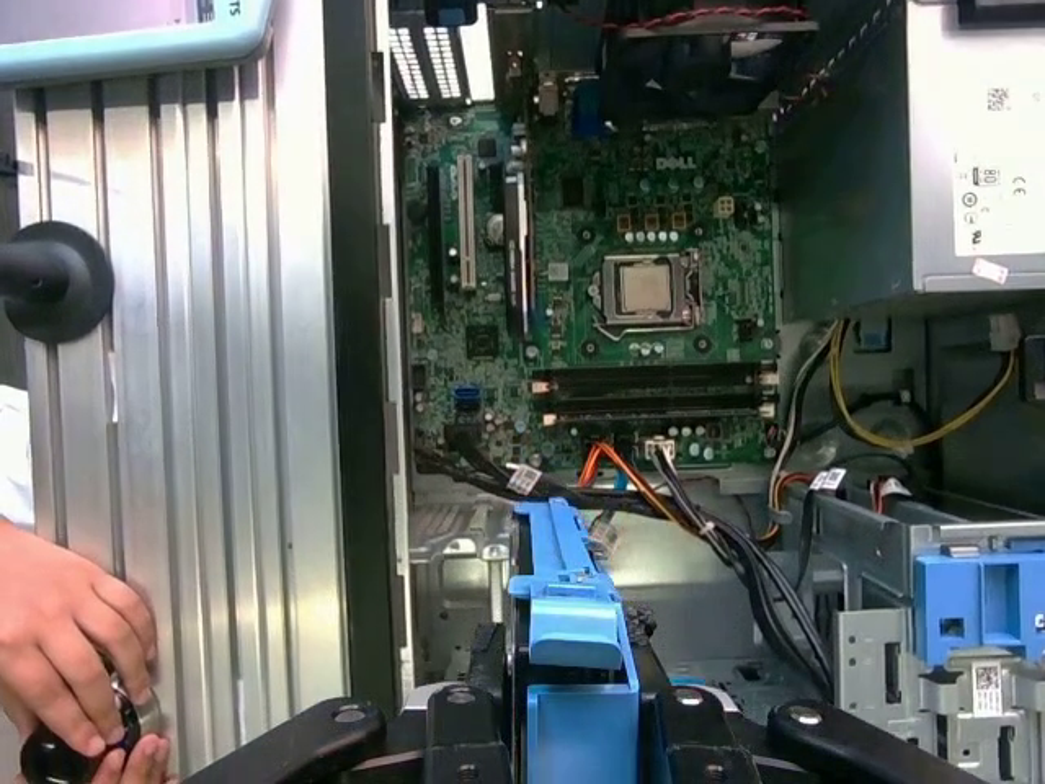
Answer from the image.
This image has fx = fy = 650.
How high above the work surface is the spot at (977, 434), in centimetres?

It's 6 cm up.

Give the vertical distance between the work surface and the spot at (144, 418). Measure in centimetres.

Its height is 0 cm.

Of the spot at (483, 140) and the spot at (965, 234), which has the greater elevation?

It's the spot at (965, 234).

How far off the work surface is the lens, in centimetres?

The camera is at 44 cm.

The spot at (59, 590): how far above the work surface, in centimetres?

Its height is 3 cm.

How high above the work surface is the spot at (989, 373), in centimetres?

It's 7 cm up.

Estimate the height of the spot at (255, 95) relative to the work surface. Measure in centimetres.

It's 0 cm up.

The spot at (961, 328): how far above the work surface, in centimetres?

Its height is 4 cm.

